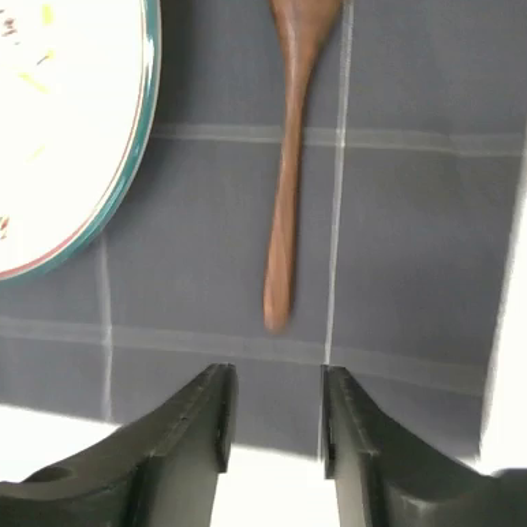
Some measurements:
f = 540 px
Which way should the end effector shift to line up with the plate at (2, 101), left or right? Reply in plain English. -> It's left for the plate.
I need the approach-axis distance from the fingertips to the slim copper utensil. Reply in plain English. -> 10.4 cm more.
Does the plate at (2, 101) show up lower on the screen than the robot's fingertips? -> No.
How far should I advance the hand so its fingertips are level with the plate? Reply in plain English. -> 11.2 cm along the approach axis.
